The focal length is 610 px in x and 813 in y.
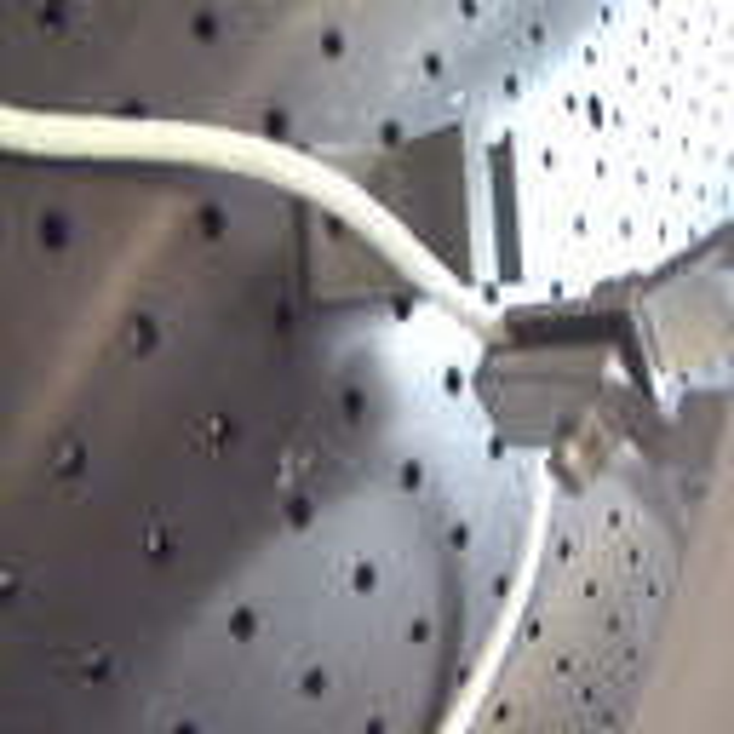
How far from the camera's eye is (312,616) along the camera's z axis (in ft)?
0.465

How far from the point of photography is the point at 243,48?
128 mm

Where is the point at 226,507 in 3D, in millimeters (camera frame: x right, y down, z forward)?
(-32, 22, 128)

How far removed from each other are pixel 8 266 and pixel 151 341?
0.106ft

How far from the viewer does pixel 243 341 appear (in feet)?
0.428

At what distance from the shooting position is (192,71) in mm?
121

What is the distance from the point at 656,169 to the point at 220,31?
0.201 m

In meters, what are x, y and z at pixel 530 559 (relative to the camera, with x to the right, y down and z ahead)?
(0.047, 0.042, 0.173)

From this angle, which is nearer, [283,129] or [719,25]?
[283,129]

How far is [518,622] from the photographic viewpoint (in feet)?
0.622

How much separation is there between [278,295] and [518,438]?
0.059m

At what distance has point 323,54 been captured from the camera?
0.141m

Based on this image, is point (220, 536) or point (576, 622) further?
point (576, 622)

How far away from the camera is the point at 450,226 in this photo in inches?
5.40

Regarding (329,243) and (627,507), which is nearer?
(329,243)

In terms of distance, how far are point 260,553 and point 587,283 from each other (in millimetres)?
139

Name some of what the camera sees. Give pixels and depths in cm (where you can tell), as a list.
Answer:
- white cable (203, 157)
- silver-grey fixture (432, 209): 14.2 cm

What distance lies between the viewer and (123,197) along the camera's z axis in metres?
0.114
